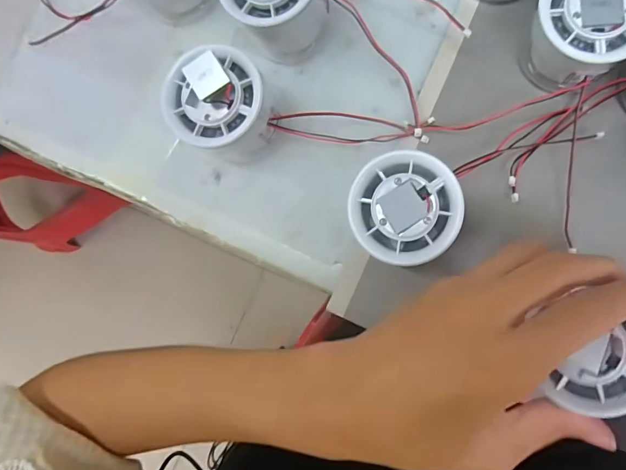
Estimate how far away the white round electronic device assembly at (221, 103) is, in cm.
24.2
